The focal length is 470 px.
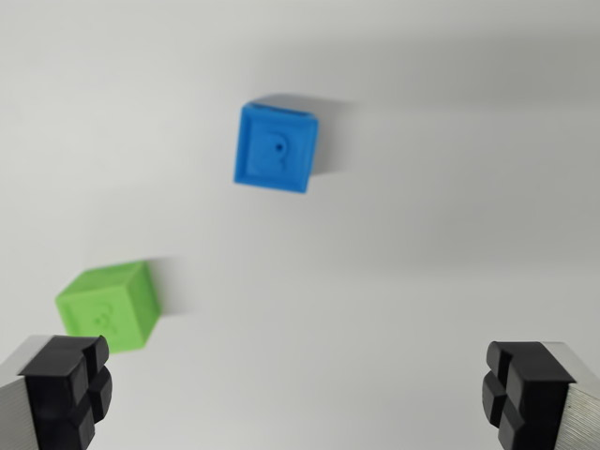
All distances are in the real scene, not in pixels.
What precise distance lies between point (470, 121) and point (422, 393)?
0.257 metres

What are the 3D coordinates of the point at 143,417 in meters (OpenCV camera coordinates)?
(-0.155, 0.182, 0.454)

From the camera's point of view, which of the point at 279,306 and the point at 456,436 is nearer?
the point at 279,306

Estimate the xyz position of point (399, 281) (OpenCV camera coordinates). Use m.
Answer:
(0.083, 0.049, 0.423)

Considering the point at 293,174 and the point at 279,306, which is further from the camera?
the point at 279,306

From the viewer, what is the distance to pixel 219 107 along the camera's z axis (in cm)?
37.4

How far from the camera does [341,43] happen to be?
1.195ft

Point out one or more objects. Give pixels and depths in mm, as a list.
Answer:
- white table (450,187): 400 mm

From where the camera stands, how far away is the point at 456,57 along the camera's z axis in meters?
0.370

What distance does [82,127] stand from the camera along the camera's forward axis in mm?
375

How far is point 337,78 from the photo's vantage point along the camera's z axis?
37.1cm

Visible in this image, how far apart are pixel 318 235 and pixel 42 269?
0.236 m

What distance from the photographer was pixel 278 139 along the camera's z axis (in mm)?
332

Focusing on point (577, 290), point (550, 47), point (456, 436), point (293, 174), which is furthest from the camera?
point (456, 436)

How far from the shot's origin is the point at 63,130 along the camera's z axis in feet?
1.230

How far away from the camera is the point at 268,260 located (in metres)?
0.413

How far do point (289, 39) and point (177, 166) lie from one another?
5.23 inches

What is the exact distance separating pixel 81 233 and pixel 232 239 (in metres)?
0.126
